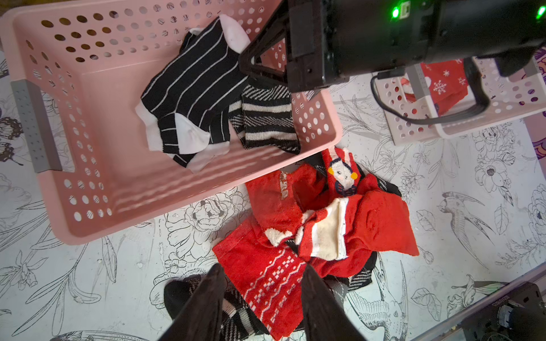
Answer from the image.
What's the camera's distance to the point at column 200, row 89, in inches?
9.2in
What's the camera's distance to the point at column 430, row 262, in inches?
13.2in
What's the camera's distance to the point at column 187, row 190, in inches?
10.1in
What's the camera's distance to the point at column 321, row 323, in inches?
2.6in
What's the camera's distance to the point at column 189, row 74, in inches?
9.0in
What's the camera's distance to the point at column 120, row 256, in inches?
9.1in
